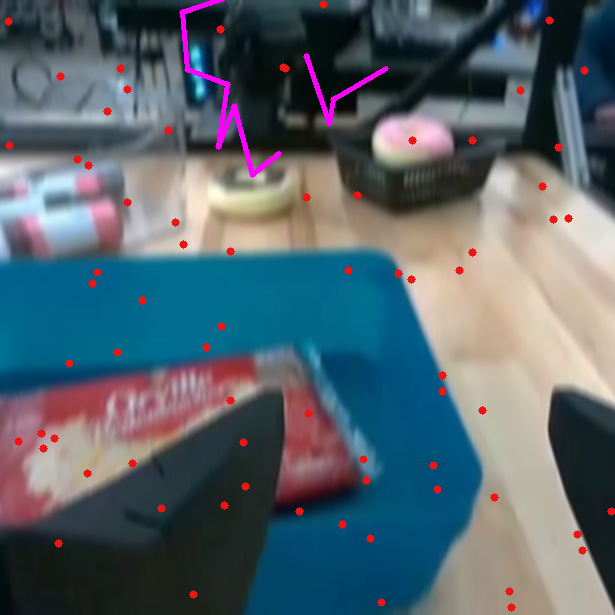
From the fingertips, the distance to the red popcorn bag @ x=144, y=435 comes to 19.5 centimeters.
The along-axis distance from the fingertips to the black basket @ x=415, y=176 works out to 44.4 centimeters.
